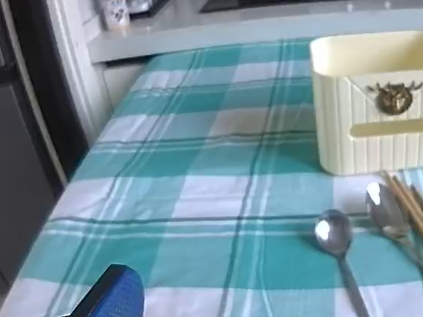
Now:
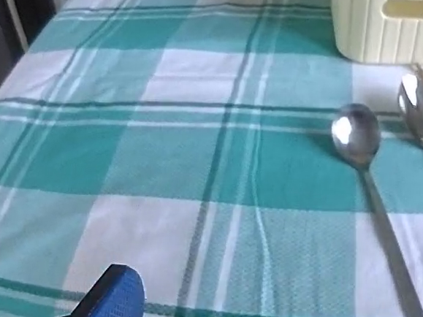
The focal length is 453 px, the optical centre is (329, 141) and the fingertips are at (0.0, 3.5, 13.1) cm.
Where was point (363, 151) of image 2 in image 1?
[339, 245]
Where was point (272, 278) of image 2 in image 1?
out of view
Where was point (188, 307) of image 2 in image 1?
out of view
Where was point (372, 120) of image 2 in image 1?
[345, 221]
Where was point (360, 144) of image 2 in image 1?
[337, 239]
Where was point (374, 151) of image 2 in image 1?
[348, 244]
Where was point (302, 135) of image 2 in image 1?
[295, 236]
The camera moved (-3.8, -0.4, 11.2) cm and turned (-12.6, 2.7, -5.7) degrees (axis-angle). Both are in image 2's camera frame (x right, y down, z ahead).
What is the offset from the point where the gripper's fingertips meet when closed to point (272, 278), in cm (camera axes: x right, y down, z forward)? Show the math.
In image 1: out of view, so can't triangulate
Estimated depth ~ 24.8 cm
Right of the camera ~ -3.2 cm
Down from the camera ~ 7.8 cm
Offset = (right, down, depth) - fingertips = (-3.2, 7.8, 24.8) - (0.0, 3.5, 13.1) = (-3.2, 4.3, 11.7) cm
Would closing now pinch that exact spot? no
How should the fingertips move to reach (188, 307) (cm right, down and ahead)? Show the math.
In image 1: out of view, so can't triangulate
Estimated depth ~ 23.0 cm
Right of the camera ~ -7.8 cm
Down from the camera ~ 9.2 cm
Offset = (right, down, depth) - fingertips = (-7.8, 9.2, 23.0) - (0.0, 3.5, 13.1) = (-7.8, 5.7, 9.9) cm
Would closing now pinch that exact spot? no
